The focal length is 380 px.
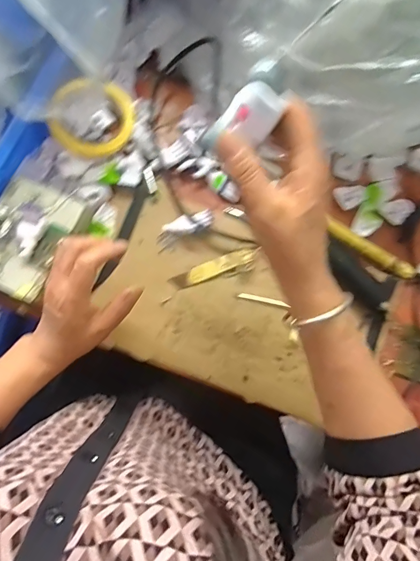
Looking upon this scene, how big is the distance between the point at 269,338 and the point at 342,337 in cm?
18.0

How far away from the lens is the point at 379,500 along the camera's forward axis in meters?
0.279

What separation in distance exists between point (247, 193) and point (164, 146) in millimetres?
288

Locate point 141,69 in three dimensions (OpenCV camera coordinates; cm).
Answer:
(-9.3, -28.5, 51.2)

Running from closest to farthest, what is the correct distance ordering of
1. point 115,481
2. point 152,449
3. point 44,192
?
point 115,481, point 152,449, point 44,192

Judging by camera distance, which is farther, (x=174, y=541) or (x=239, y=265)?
(x=239, y=265)

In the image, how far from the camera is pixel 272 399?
444 mm

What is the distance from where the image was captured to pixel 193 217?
464 millimetres

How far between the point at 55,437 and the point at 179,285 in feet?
0.681

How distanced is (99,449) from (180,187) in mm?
310

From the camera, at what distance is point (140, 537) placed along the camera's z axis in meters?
0.206

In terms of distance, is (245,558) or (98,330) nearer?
(245,558)

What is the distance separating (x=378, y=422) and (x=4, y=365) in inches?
13.48

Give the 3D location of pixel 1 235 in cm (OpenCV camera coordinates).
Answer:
(-22.2, -4.8, 41.3)

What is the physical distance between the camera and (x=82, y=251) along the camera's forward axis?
0.348 m

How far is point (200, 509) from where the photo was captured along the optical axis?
0.780 feet

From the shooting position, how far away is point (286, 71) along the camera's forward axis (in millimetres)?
227

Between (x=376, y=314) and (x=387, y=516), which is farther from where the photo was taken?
(x=376, y=314)

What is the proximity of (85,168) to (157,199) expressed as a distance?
96 millimetres

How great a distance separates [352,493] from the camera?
29.8 cm

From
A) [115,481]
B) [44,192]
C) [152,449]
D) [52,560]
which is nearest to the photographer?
[52,560]

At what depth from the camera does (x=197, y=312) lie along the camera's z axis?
0.461 meters

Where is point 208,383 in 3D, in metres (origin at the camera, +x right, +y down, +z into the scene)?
(-0.002, 0.116, 0.441)
